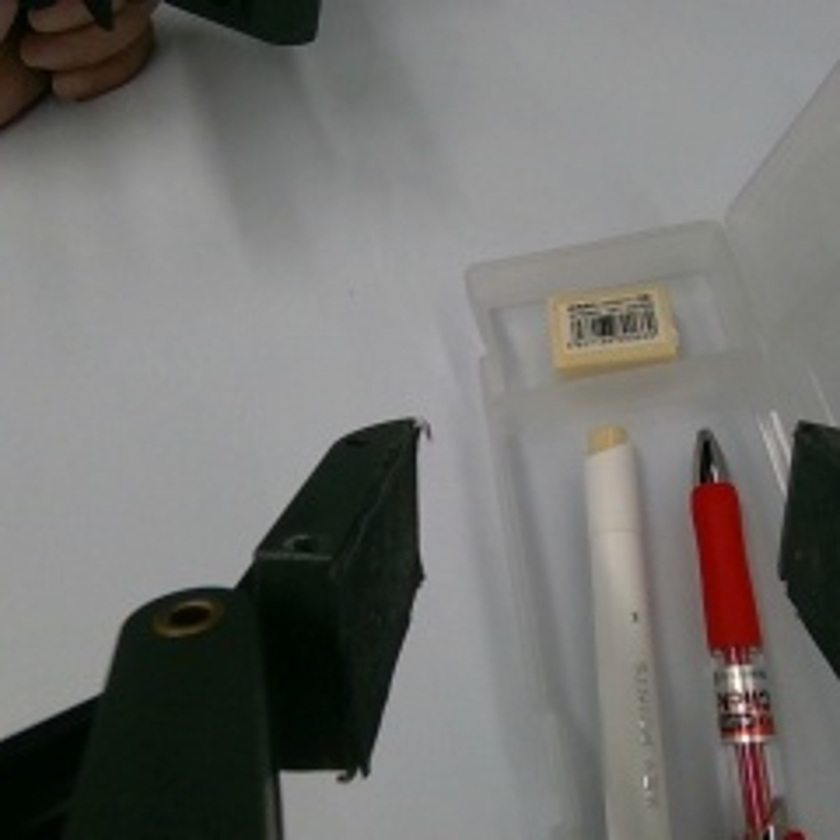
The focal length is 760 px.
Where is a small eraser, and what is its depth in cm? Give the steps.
Pixel: (614, 334)
Opposite edges: (550, 336), (672, 324)
Apparent size = √((672 - 550)² + (336 - 324)²) = 123 px
Actual size ≈ 3.2 cm
Distance from the camera = focal length × actual size / apparent size = 760 × 3.2 / 123 = 19.8 cm
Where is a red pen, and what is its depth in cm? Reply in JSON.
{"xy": [733, 621], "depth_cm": 16.8}
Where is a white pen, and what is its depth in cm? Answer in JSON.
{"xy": [635, 778], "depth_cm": 16.3}
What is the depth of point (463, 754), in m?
0.171
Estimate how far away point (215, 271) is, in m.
0.243
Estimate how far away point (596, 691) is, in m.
0.176
